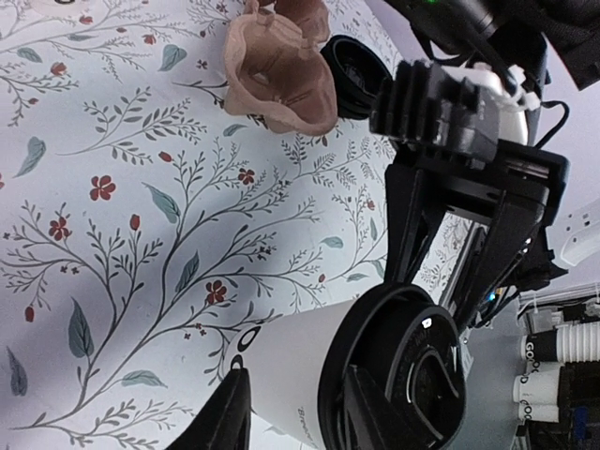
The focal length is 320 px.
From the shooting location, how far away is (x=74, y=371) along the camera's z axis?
12.8 cm

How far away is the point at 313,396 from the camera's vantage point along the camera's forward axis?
101 mm

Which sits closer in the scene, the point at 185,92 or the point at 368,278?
the point at 185,92

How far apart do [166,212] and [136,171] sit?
1.28 inches

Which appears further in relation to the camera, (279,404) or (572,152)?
(572,152)

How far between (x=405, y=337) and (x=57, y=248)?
0.175 metres

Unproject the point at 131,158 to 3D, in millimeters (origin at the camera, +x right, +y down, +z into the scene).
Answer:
(-104, -39, 180)

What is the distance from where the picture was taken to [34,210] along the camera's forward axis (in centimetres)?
13.5

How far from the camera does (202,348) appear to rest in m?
0.179

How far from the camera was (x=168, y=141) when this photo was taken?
0.654 ft

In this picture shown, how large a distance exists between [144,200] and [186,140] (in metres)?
0.054

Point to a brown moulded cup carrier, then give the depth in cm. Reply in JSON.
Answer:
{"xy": [281, 62], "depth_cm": 25.9}

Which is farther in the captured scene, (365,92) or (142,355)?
(365,92)

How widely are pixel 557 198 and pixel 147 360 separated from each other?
235mm

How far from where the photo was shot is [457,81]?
0.081 meters

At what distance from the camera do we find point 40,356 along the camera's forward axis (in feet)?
0.390

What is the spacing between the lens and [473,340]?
1.334 ft

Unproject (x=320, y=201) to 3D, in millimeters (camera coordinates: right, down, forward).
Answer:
(20, -17, 275)
